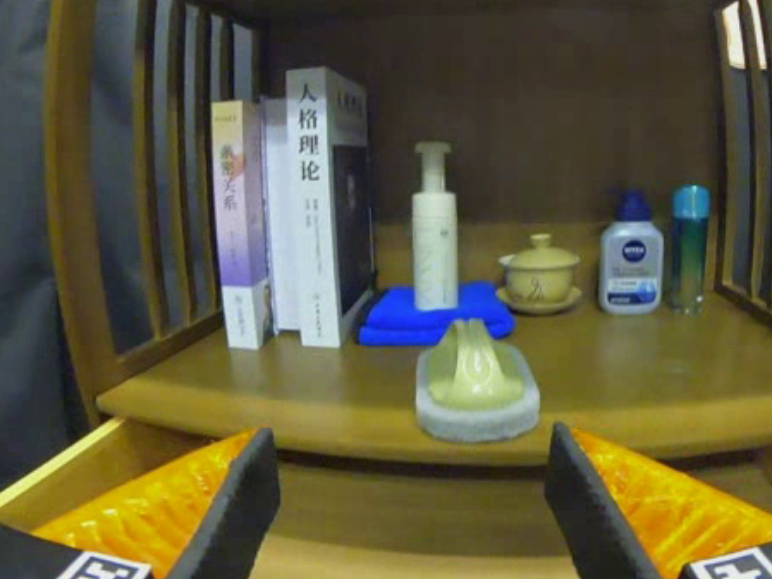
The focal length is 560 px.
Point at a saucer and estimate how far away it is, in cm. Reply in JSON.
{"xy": [571, 299], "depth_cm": 52.8}
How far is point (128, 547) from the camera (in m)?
0.08
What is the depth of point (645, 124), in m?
0.58
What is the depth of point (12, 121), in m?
0.75
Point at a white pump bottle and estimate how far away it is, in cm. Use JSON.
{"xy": [434, 234], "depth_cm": 52.2}
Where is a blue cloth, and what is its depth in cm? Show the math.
Location: (396, 325)
Edge pixels: (365, 319), (508, 310)
Size in pixels = √((508 − 365)² + (319 − 310)²) = 143 px
True size ≈ 12.3 cm
Distance from the camera = focal length × true size ÷ size in pixels = 560 × 12.3 ÷ 143 = 48.2 cm
